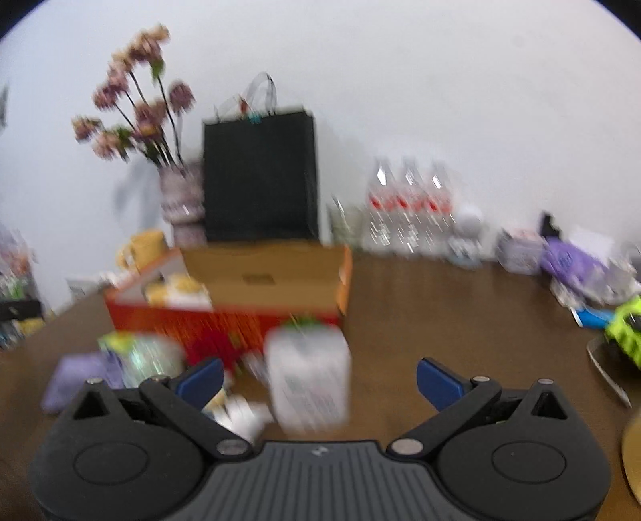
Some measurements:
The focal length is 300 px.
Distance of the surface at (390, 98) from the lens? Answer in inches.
21.9 inches
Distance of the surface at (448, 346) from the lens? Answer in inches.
14.0 inches
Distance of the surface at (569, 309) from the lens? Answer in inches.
16.2 inches
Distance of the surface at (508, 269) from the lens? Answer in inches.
23.0 inches
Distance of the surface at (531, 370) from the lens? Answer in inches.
11.5 inches
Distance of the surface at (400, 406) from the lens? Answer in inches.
10.7 inches
